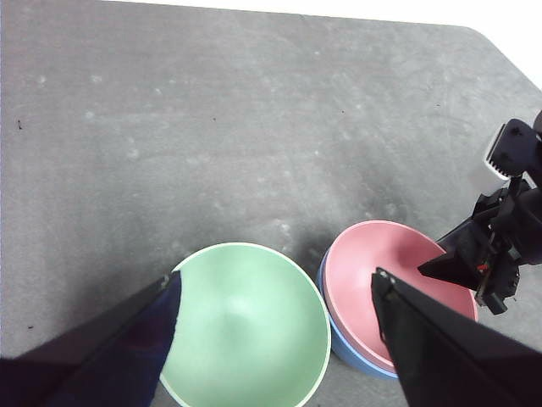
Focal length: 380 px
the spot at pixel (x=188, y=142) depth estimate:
51.1cm
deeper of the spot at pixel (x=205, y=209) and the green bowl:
The spot at pixel (x=205, y=209)
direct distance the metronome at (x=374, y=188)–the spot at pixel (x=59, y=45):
No metronome in view
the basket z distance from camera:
Not found
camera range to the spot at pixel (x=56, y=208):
40.5cm
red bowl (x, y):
(x=360, y=263)
